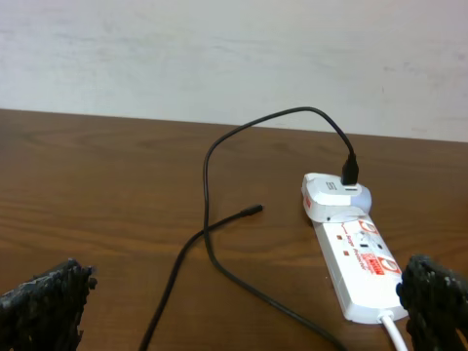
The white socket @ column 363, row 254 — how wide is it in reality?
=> 6.2 centimeters
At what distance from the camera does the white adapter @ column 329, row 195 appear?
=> 34.5 centimeters
